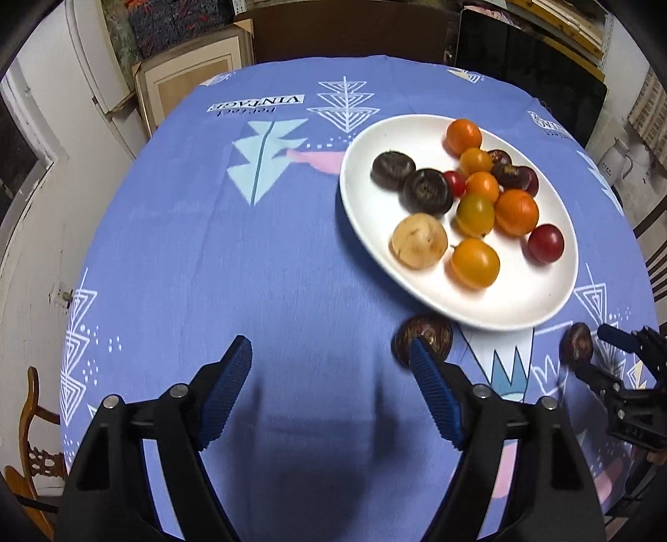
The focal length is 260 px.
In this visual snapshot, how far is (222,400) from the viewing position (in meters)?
0.08

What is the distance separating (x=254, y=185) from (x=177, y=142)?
0.20 meters

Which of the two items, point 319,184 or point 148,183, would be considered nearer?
point 319,184

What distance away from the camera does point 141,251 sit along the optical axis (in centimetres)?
22.2

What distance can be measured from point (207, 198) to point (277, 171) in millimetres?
83

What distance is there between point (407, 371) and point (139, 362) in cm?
22.3

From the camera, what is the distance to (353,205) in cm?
19.1

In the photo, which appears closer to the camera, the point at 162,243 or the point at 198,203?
the point at 162,243

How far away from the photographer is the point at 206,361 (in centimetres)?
17.4

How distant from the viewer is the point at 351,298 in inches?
7.62

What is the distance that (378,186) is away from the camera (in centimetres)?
22.8

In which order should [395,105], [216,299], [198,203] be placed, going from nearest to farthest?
1. [216,299]
2. [198,203]
3. [395,105]

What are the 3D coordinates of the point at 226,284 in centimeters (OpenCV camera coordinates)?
(-8.7, 0.9, 20.2)

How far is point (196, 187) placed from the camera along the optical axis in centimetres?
25.7

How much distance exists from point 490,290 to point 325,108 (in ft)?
1.06

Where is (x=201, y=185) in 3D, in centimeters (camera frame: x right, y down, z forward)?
(-14.9, -10.3, 25.8)

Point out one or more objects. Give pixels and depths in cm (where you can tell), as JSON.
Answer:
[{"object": "wooden chair", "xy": [25, 432]}, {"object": "blue patterned cloth", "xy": [250, 271], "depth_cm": 20.7}, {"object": "white plate", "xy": [375, 234]}, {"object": "white jug", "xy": [617, 161]}]

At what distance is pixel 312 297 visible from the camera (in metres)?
0.20
